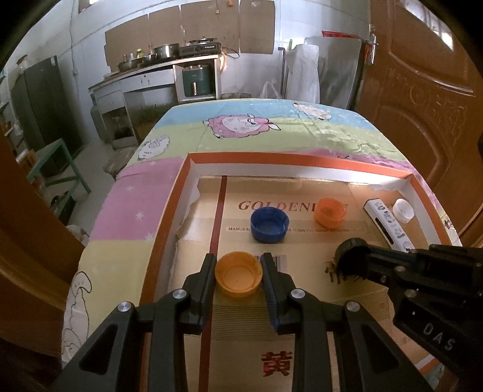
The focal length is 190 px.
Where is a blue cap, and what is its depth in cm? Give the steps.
Position in the image: (269, 225)
Opposite edges: (269, 206), (269, 243)
Apparent span = 243 - 206 = 37 px
True span ~ 3.1 cm
Depth = focal length * true span / apparent span = 190 * 3.1 / 37 = 15.9 cm
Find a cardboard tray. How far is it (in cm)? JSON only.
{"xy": [181, 181], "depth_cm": 16.5}
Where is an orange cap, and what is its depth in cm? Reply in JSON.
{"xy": [330, 213], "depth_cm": 15.6}
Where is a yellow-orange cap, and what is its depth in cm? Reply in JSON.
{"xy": [238, 274], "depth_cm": 11.5}
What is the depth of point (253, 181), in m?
0.197
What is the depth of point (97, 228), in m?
0.159
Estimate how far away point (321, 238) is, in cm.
14.7
